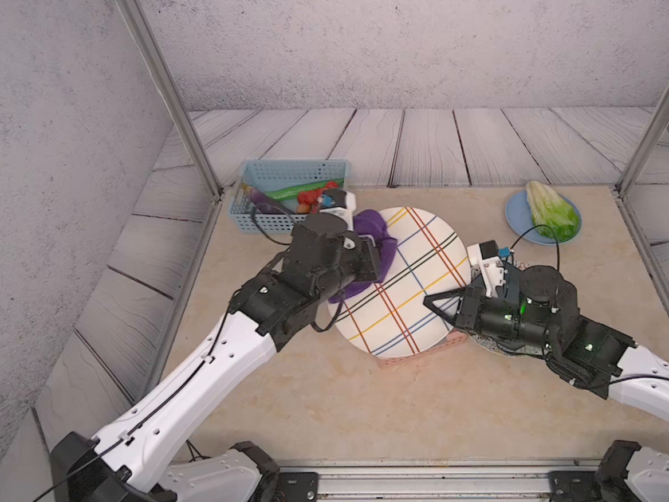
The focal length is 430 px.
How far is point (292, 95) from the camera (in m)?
1.06
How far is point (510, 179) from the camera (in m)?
1.26
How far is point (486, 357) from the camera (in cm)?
91.3
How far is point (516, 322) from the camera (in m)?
0.60
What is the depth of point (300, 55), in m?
0.98
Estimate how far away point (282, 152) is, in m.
1.18
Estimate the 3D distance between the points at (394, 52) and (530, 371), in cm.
74.9
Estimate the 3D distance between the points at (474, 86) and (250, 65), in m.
0.53
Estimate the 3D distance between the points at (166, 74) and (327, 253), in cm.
72.5
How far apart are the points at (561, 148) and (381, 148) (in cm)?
48.8
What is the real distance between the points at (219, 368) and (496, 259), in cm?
41.1
